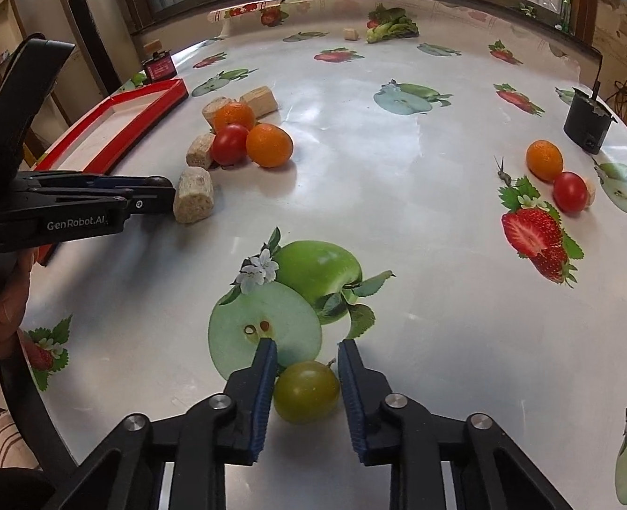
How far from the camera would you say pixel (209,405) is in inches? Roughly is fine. 3 inches
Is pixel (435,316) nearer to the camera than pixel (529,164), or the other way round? pixel (435,316)
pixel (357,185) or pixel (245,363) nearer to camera pixel (245,363)
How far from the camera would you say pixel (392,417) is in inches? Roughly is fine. 3 inches
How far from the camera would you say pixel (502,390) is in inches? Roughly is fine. 4 inches
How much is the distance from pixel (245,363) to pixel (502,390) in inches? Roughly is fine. 5 inches
